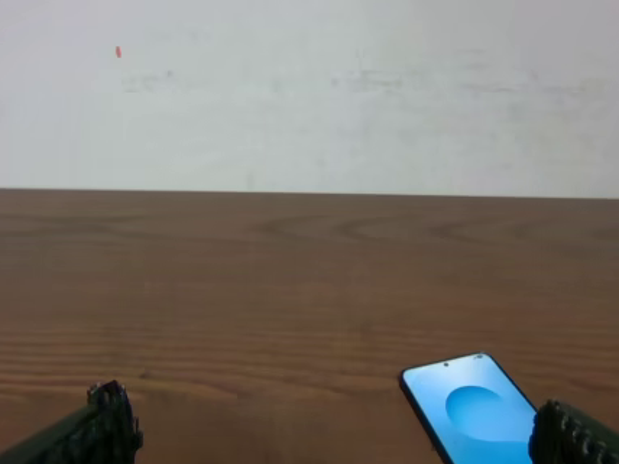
Are my fingertips within 40 centimeters of the phone at (476, 412)? Reply YES or NO. YES
